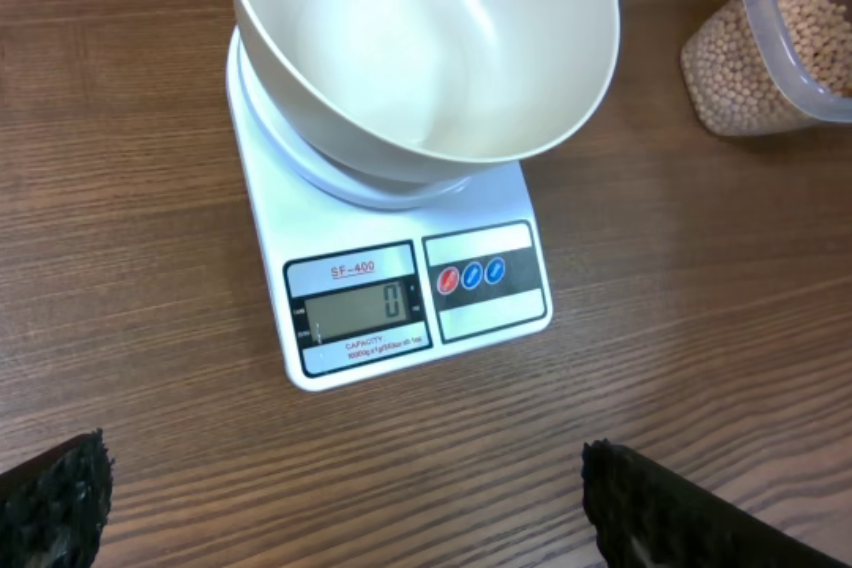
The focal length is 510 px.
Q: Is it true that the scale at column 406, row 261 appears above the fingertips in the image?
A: Yes
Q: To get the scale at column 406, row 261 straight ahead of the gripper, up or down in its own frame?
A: Down
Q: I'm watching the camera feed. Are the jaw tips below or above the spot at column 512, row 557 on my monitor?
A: Above
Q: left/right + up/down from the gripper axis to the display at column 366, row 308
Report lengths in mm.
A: Right: 4 mm and down: 47 mm
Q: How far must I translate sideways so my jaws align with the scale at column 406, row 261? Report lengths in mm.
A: Right: 24 mm
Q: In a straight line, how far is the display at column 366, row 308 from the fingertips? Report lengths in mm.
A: Around 155 mm
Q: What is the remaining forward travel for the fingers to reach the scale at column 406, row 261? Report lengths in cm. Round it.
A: Around 17 cm
